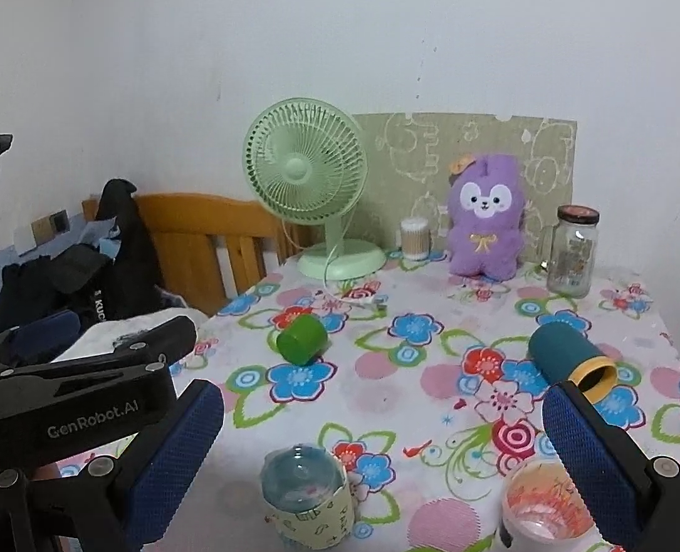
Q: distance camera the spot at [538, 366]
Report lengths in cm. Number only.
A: 42.2
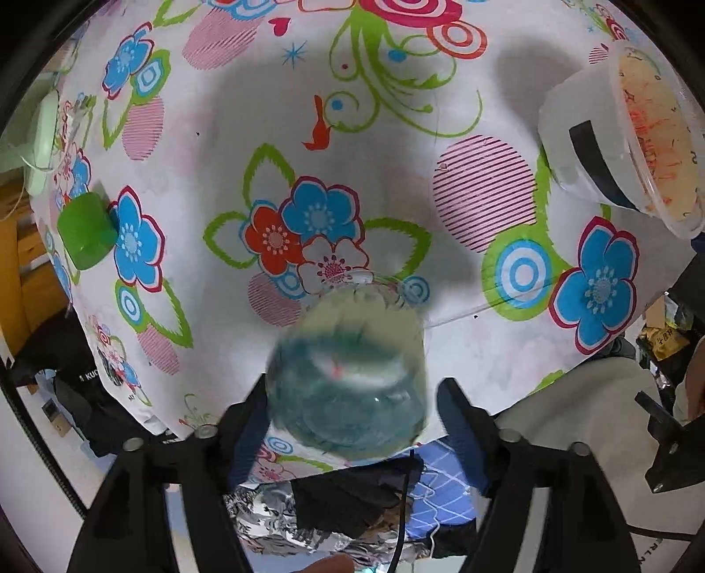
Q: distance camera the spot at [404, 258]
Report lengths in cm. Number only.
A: 13.9
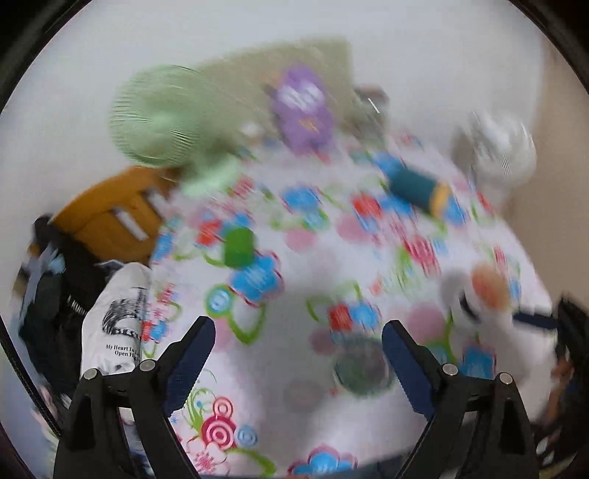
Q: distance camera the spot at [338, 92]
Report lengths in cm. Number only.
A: 50.2
